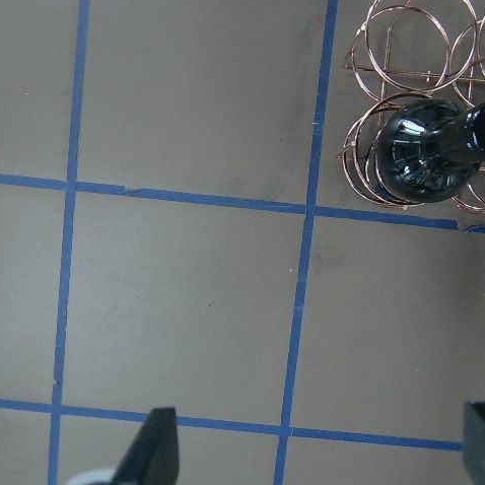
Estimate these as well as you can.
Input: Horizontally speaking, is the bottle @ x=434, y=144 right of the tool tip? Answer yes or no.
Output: yes
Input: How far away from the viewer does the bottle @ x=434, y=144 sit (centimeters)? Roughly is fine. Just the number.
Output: 28
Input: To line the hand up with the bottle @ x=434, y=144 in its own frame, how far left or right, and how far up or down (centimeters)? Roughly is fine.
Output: 8 right and 10 up
